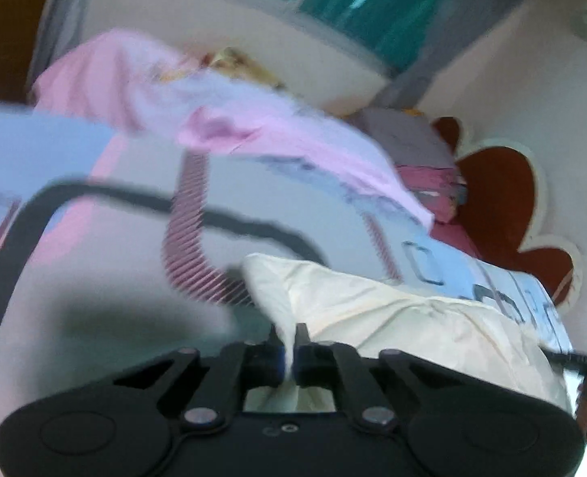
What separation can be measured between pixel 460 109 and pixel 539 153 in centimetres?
63.1

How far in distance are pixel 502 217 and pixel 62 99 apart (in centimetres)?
175.8

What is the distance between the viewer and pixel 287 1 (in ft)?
3.80

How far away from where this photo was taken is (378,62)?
1487 millimetres

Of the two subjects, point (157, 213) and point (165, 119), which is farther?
point (165, 119)

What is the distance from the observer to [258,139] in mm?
418

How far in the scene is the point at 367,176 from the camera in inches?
21.39

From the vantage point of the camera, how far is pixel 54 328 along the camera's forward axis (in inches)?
4.64

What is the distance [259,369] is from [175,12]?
1.56 meters

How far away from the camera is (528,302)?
0.63 meters

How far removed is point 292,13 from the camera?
1.21 metres

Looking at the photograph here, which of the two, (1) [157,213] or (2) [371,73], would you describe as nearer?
(1) [157,213]

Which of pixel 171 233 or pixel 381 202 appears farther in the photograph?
pixel 381 202

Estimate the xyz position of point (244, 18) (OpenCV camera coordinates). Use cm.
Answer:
(-23.0, -106.6, 116.8)

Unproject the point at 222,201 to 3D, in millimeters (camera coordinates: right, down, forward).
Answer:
(-61, -32, 258)

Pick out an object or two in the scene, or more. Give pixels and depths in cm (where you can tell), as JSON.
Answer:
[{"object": "pink quilt", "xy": [225, 117], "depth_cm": 39.8}, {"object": "patterned bed sheet", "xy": [107, 283], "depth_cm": 15.4}, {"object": "red headboard", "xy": [500, 194], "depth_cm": 127.9}, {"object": "cream-white garment", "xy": [399, 311]}]

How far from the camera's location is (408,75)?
147.8 centimetres

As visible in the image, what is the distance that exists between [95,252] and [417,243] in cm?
40.9
